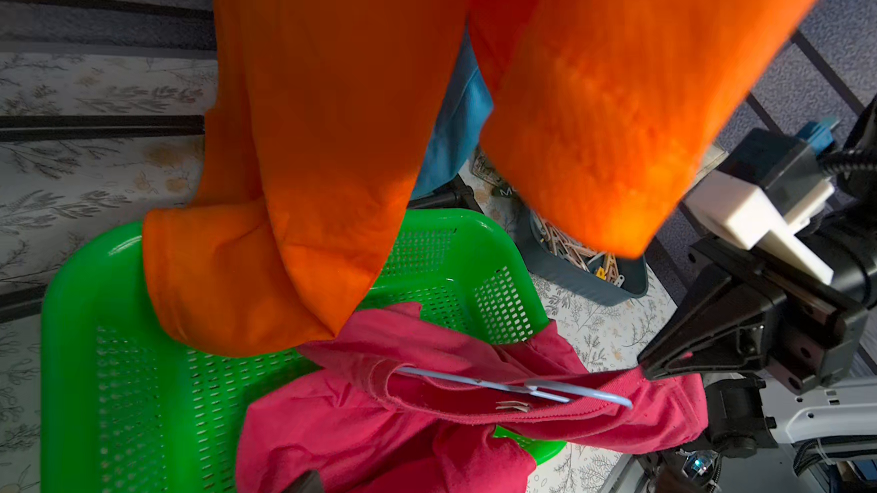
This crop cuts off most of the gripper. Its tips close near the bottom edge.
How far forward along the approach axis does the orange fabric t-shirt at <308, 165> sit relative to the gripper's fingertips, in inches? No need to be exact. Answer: About 4 in, forward only.
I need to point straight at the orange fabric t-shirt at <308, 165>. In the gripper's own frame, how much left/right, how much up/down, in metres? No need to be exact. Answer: Shift 0.09 m left and 0.06 m up.
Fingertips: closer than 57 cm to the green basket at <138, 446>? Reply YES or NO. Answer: YES
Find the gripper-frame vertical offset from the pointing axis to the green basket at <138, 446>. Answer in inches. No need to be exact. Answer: It's 4 in down.
